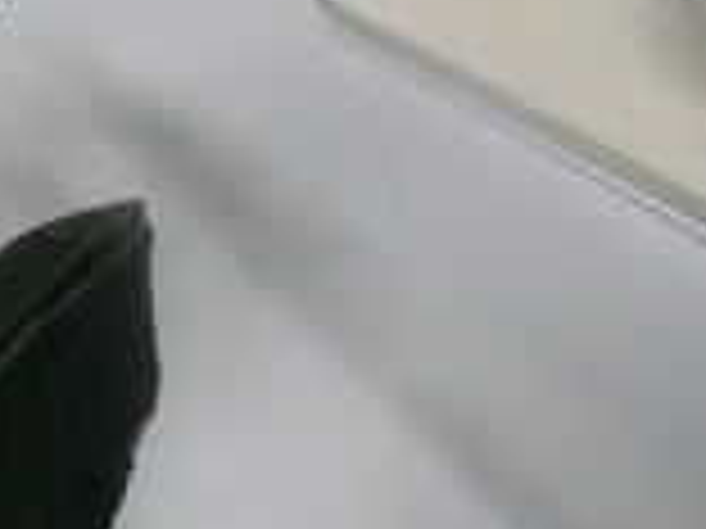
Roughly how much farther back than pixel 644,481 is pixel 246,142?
4.7 inches.

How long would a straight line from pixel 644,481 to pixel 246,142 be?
About 6.8 inches apart.

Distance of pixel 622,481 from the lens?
It's about 7.8 inches away.

